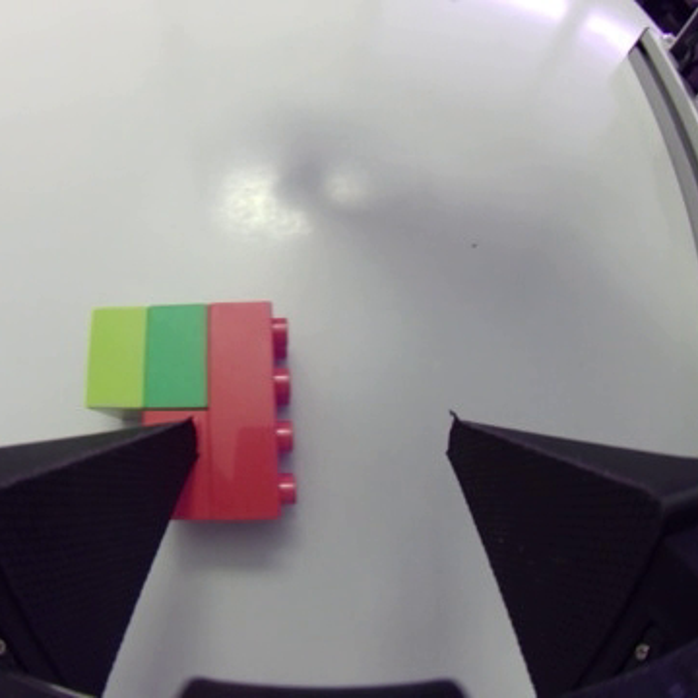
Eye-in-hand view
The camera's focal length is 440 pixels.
Input: Pulling the green brick near column 177, row 320 to centre it in the picture: is the trailing edge its left or right side?
[1] left [2] right
Output: 1
Input: Sliding the green brick near column 177, row 320 straight sideways out of the frame, which way is the shorter trip, left or right?
[1] left [2] right
Output: 1
